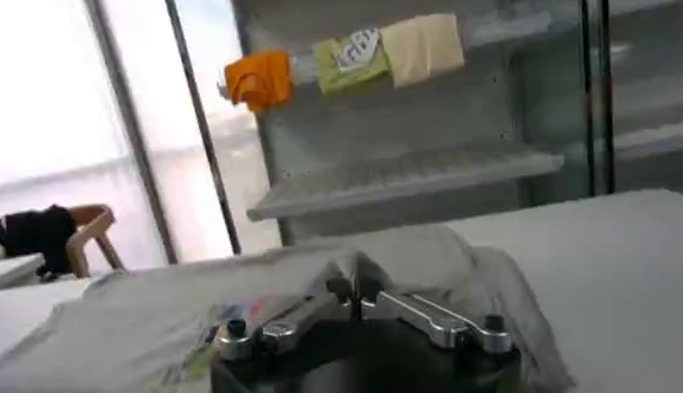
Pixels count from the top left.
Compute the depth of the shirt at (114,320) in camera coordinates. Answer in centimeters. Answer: About 47.9 cm.
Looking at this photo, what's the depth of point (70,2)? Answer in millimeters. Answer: About 1720 mm.
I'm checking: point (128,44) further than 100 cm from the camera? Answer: Yes.
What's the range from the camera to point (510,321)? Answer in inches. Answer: About 12.7 in.
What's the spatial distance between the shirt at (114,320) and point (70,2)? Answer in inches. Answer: About 72.2 in.
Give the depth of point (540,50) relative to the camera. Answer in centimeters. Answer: About 111.6 cm.
